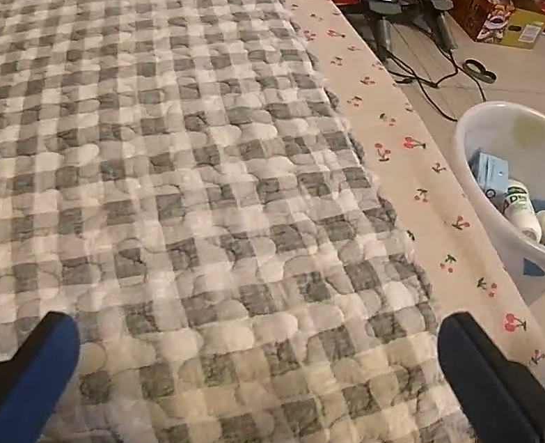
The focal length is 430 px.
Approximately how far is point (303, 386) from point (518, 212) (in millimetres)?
288

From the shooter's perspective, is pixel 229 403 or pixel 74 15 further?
pixel 74 15

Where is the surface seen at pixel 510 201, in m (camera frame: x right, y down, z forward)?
(0.238, -0.017, 0.380)

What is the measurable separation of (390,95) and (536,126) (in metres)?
0.181

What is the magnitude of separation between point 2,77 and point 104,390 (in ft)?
0.880

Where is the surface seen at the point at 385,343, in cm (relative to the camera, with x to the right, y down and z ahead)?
(6.0, 6.4, 21.4)

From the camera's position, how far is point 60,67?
302 mm

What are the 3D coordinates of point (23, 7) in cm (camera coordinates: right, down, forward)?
(-25.7, -21.8, 34.7)

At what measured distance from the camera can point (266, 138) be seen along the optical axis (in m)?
0.286

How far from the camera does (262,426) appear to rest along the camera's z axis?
183 millimetres

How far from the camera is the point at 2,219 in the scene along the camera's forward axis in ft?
0.736

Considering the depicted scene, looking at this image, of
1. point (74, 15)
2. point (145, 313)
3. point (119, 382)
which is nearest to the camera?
point (119, 382)

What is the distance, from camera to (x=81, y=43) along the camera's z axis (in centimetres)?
32.3

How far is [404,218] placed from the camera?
0.272 m

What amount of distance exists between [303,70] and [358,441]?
10.73 inches

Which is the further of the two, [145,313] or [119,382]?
[145,313]

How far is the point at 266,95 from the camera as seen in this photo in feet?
1.009

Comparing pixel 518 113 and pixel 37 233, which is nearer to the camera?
pixel 37 233

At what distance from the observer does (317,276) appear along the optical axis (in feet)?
0.762

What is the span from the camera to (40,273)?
0.690 feet

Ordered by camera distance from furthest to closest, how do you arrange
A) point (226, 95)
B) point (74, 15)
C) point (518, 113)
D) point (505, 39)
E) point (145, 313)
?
point (505, 39)
point (518, 113)
point (74, 15)
point (226, 95)
point (145, 313)

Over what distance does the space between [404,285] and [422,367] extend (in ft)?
0.163

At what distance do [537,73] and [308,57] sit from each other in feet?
3.389
